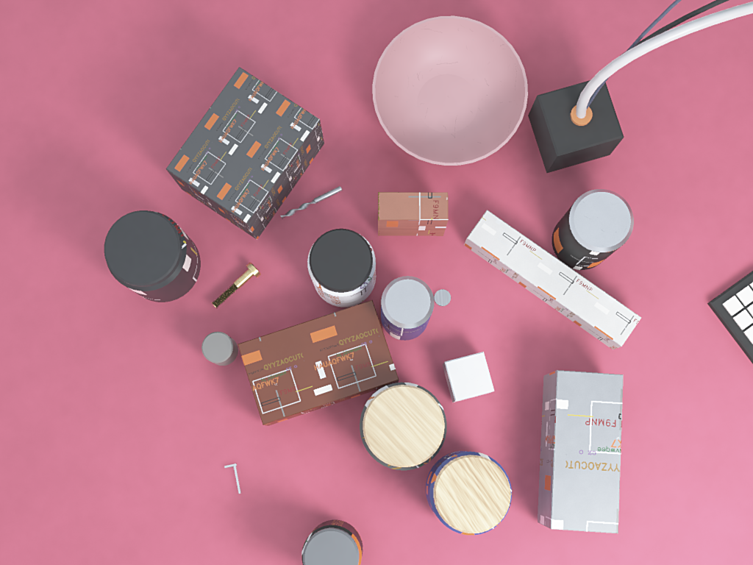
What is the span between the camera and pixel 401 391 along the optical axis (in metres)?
1.094

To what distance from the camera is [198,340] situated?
1205 millimetres

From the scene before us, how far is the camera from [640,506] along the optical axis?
1.177 meters

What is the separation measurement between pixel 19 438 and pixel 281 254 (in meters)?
0.352

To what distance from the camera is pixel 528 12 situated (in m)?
1.260

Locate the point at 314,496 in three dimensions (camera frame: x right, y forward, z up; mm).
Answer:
(-68, 1180, -234)

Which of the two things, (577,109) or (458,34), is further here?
(458,34)

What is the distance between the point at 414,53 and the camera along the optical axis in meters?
1.232

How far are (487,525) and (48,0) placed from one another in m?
0.779

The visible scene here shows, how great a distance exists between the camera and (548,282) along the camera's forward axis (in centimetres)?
116.8

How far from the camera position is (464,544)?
1.172m

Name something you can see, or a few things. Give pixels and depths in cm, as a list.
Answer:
- can [593,229]: 109.8 cm
- box [318,363]: 114.4 cm

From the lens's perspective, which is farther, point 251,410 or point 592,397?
point 251,410

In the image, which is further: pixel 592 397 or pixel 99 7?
pixel 99 7

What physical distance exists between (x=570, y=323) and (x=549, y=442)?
15.0 cm

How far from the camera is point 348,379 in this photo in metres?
1.141

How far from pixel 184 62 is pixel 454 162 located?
33.9 cm

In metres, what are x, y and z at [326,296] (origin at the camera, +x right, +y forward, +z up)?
(-0.053, 1.151, -0.015)
